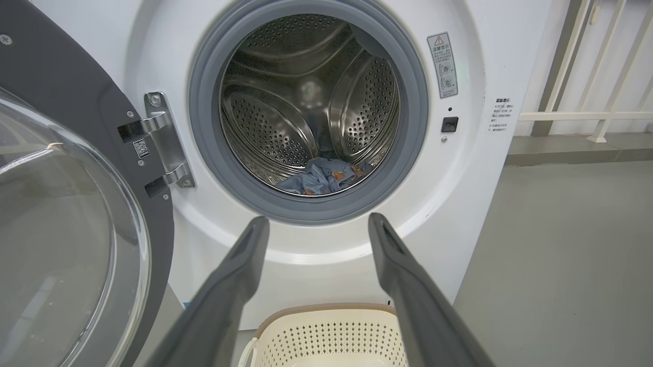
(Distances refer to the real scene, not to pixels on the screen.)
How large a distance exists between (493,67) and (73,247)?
0.48 meters

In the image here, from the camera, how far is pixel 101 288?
9.32 inches

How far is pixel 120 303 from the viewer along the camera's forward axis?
0.23 meters

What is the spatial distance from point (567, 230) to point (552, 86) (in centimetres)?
80.4

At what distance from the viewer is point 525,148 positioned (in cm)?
121.8

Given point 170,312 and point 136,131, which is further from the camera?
point 170,312

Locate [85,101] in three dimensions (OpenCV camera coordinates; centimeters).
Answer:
(-21.3, -6.9, 21.1)

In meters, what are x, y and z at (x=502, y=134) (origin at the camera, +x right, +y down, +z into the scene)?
(0.244, -0.061, 0.335)

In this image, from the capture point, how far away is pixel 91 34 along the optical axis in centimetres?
24.4

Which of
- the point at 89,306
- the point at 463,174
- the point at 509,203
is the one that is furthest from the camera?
the point at 509,203

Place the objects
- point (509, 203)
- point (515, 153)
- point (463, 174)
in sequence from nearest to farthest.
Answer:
point (463, 174) → point (509, 203) → point (515, 153)

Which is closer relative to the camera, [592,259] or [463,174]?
[463,174]

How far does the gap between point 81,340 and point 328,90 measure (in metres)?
0.60

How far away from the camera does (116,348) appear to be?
7.63 inches

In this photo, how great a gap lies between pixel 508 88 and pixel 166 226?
46.8cm

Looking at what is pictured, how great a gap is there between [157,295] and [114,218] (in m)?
0.14

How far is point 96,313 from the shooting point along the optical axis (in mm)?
230

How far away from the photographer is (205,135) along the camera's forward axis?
32.6 cm

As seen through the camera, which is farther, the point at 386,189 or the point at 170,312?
the point at 170,312

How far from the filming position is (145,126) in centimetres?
28.0

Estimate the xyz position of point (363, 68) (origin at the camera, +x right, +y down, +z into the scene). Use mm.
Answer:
(86, -247, 552)

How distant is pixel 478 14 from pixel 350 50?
0.31m

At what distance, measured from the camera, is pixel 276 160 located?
644 millimetres
